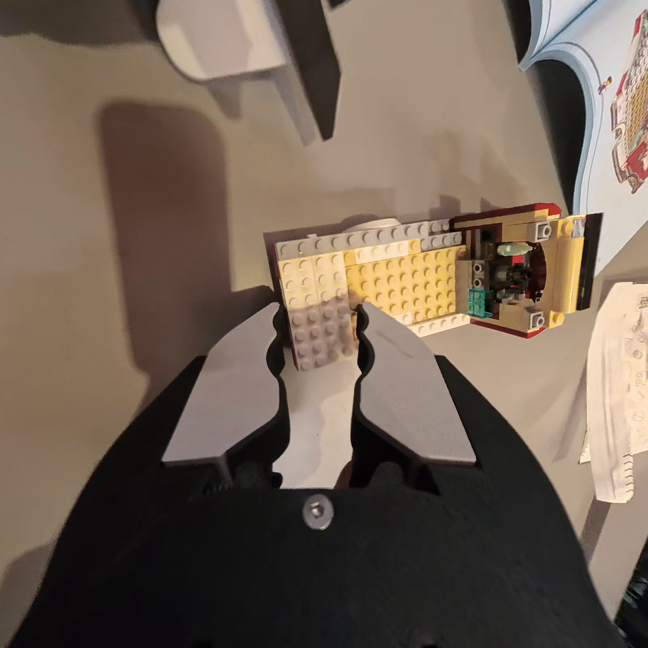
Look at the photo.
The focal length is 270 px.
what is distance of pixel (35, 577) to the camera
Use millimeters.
Around 141 mm.

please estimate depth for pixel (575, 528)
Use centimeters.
Estimated at 33.0 cm.

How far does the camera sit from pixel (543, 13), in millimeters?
146 mm or so.

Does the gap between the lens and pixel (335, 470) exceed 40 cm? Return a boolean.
False

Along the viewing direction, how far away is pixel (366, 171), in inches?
6.0 in or so.

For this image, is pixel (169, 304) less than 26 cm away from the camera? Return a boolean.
True

